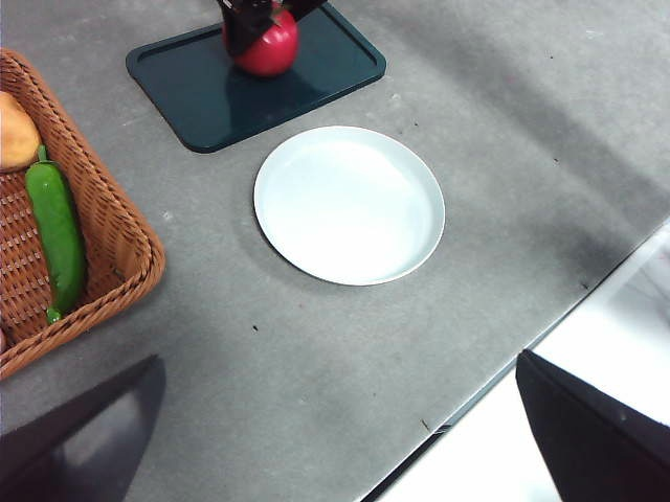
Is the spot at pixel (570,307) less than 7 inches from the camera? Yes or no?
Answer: no
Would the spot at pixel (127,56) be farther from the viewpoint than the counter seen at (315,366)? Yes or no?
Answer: yes
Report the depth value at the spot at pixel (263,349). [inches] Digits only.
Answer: 15.4
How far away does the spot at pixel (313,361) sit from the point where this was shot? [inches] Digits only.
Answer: 15.5
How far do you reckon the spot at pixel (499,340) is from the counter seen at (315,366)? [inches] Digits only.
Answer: 6.6
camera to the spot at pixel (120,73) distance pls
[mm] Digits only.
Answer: 516
